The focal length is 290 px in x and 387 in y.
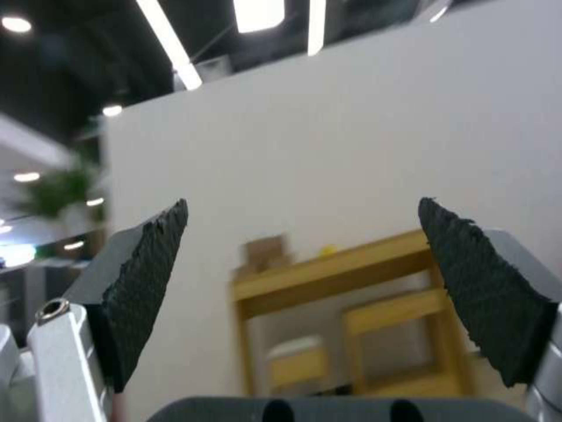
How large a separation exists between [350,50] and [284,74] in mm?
598

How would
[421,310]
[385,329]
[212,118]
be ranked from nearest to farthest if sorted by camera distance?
[421,310], [385,329], [212,118]

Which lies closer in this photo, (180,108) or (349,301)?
(349,301)

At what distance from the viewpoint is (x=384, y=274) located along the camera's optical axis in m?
2.059

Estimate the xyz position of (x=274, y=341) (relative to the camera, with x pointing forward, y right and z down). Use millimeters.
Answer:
(2141, -52, 742)

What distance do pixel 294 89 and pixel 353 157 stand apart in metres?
0.688

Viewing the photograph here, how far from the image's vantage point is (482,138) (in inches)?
89.58

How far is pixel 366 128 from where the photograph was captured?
239.2 cm

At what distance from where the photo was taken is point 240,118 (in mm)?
2529

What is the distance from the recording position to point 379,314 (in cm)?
175.0

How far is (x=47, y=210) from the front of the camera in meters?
2.789

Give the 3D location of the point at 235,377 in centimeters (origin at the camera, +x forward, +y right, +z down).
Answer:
(214.8, -34.9, 95.2)

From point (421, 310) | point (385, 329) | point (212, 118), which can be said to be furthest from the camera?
point (212, 118)

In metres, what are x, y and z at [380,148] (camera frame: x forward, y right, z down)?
(2.353, 0.821, -0.383)

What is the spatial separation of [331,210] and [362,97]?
0.793 metres

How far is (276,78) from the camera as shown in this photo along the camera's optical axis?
2.550m

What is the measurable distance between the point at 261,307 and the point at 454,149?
180.1 centimetres

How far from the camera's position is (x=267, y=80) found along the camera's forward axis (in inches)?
100.69

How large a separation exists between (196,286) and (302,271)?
97.1cm

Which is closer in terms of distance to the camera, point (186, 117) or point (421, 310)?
point (421, 310)

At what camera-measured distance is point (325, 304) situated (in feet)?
7.100

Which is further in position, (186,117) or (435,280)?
(186,117)

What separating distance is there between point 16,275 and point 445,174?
12.499ft
